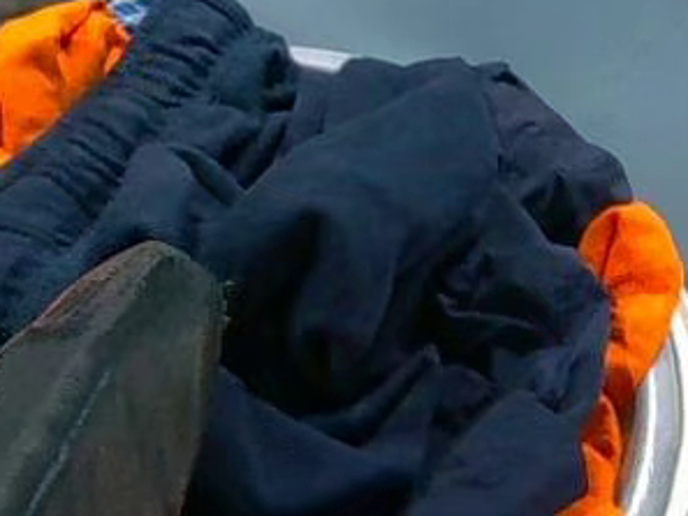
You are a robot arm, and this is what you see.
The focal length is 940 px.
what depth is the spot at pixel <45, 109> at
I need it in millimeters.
~364 mm

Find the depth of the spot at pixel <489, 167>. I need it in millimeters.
~345 mm

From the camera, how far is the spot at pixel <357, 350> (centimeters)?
~30.5 cm

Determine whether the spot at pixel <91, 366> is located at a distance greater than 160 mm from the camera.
No

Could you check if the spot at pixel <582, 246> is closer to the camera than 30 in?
Yes

